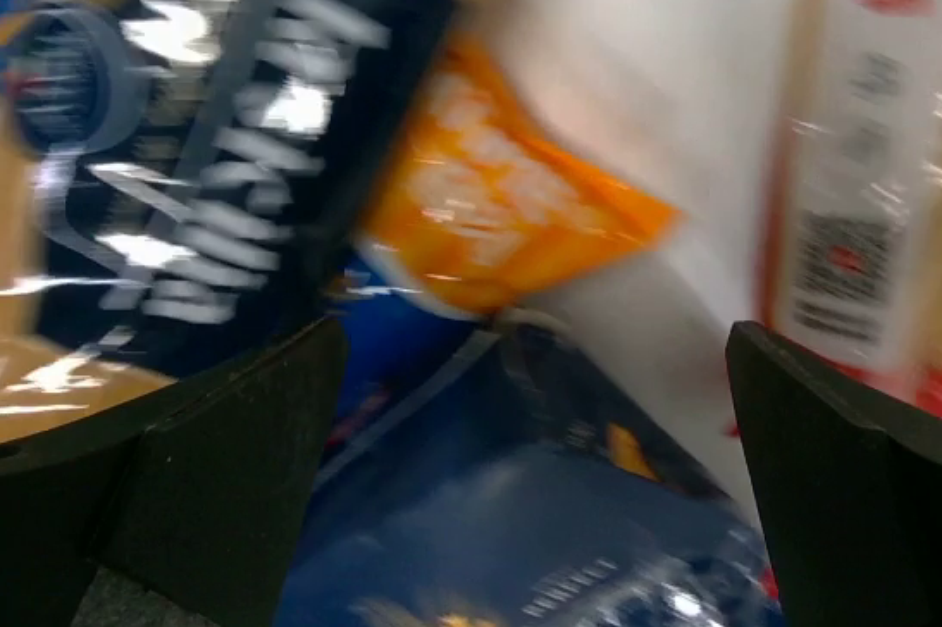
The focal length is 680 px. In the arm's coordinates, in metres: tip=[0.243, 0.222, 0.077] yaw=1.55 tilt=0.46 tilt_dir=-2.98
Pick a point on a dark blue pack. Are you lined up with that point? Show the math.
Dark blue pack: at (562, 527)
Spot straight below the gripper: (546, 282)
Offset right in the image: about 0.005 m
Offset up in the image: about -0.067 m
Image right, in the arm's axes = (cos(yaw), sin(yaw)) = (cos(1.55), sin(1.55)) = (0.021, 1.000)
Image up, in the arm's axes = (-sin(yaw), cos(yaw)) = (-1.000, 0.021)
Move = offset right * image right + offset up * image up = 0.005 * (0.021, 1.000) + (-0.067) * (-1.000, 0.021) = (0.067, 0.004) m
Target = tip + move = (0.243, 0.222) + (0.067, 0.004) = (0.310, 0.226) m
Length of the move = sqrt(0.067^2 + 0.004^2) = 0.067 m
Lined up (within 0.02 m)? 0.067 >= 0.02, so no
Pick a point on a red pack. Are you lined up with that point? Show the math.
Red pack: at (923, 131)
Spot straight below the gripper: (546, 282)
Offset right in the image: about 0.089 m
Offset up in the image: about 0.038 m
Image right, in the arm's axes = (cos(yaw), sin(yaw)) = (cos(1.55), sin(1.55)) = (0.021, 1.000)
Image up, in the arm's axes = (-sin(yaw), cos(yaw)) = (-1.000, 0.021)
Move = offset right * image right + offset up * image up = 0.089 * (0.021, 1.000) + 0.038 * (-1.000, 0.021) = (-0.036, 0.090) m
Target = tip + move = (0.243, 0.222) + (-0.036, 0.090) = (0.207, 0.312) m
Length of the move = sqrt((-0.036)^2 + 0.090^2) = 0.097 m
Lined up (within 0.02 m)? 0.097 >= 0.02, so no
